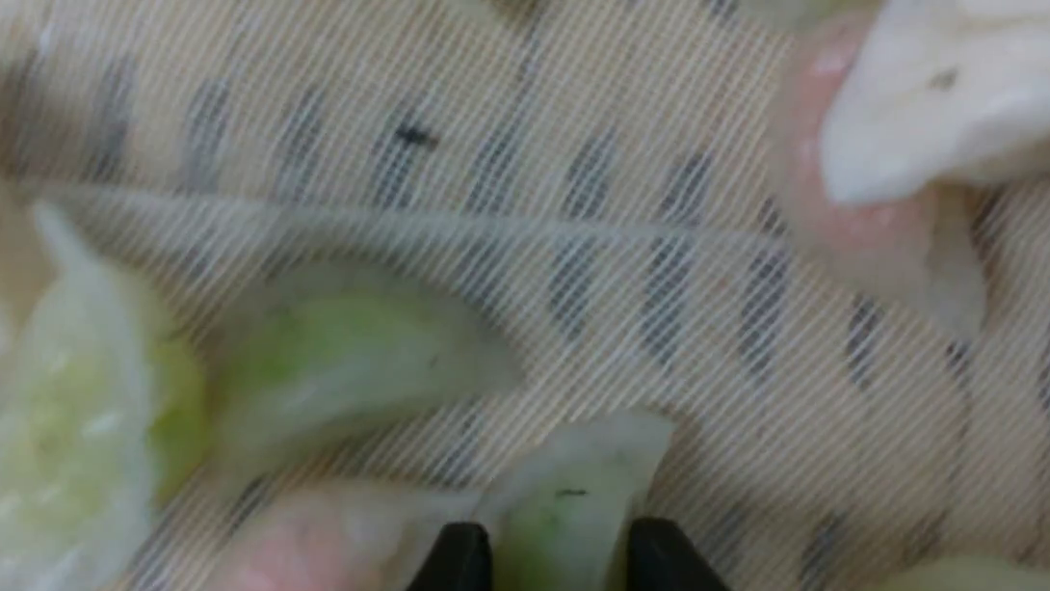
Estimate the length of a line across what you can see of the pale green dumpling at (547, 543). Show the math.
True span: about 1.8 cm
Edges: (487, 528), (621, 561)
Span in the image = sqrt((621 - 487)^2 + (561 - 528)^2) = 138 px
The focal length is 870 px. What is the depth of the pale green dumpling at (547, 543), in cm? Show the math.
Depth = focal length * true span / span in the image = 870 * 1.8 / 138 = 11.3 cm
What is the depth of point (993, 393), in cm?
11.8
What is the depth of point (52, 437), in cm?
10.4
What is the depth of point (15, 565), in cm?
10.8
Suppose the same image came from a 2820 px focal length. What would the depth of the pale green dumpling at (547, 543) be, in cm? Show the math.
Depth = focal length * true span / span in the image = 2820 * 1.8 / 138 = 36.8 cm
